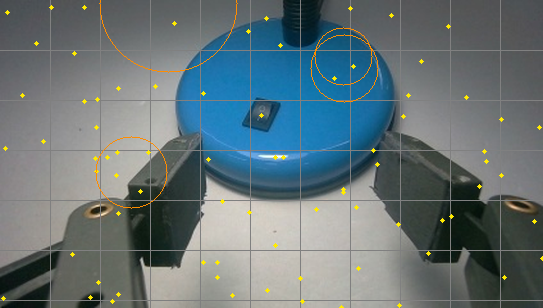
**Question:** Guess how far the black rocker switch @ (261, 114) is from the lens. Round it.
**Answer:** Roughly 16 cm.

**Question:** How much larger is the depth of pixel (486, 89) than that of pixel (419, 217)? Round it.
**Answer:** 11 cm, approximately.

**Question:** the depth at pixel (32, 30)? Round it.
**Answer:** It's about 27 cm away.

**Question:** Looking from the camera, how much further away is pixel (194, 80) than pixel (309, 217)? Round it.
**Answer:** That's about 3 cm.

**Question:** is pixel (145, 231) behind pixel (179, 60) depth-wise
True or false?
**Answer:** false

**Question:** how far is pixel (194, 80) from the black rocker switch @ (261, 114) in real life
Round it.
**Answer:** Around 6 cm.

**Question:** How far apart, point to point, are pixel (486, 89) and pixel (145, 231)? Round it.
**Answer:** Just about 23 cm.

